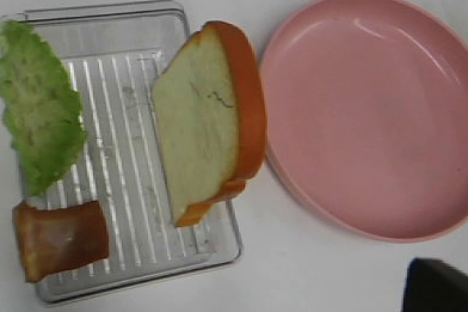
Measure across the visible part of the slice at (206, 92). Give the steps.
True span ≈ 10.3 cm
Edge pixels: (197, 32), (223, 200)
Span in the image = √((223 - 197)² + (200 - 32)²) = 170 px
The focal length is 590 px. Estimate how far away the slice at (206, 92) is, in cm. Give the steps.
Distance = focal length · true span / span in the image = 590 · 10.3 / 170 = 35.7 cm
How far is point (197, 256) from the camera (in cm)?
42.6
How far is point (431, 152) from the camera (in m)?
0.492
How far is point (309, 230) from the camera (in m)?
0.452
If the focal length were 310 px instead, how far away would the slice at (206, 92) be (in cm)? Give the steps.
Distance = focal length · true span / span in the image = 310 · 10.3 / 170 = 18.8 cm
